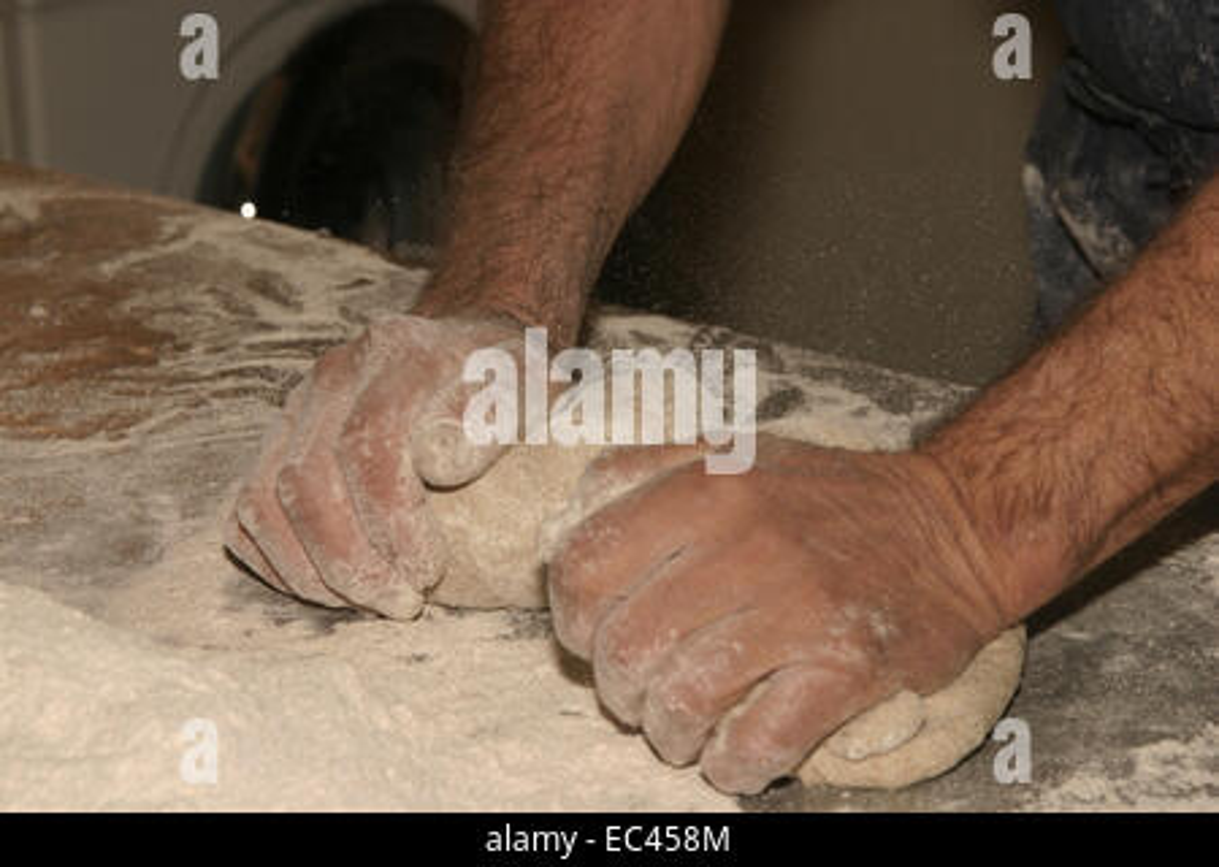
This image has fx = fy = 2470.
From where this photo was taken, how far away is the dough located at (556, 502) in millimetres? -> 789mm
